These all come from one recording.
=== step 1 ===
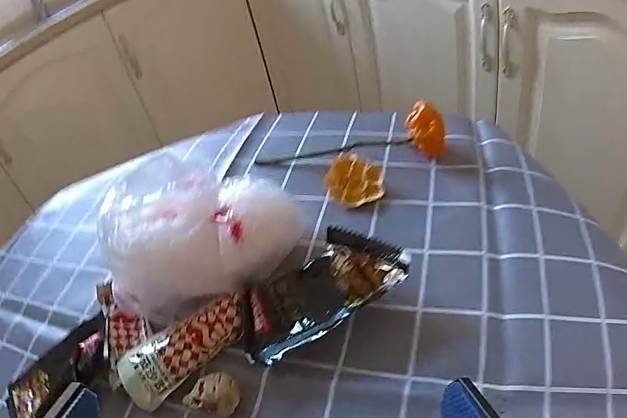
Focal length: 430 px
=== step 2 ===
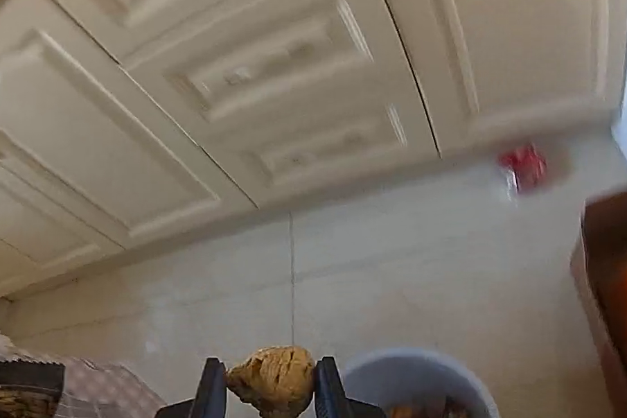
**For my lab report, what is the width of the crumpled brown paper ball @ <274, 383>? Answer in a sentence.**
For the crumpled brown paper ball @ <274, 383>, the width is 0.022 metres.

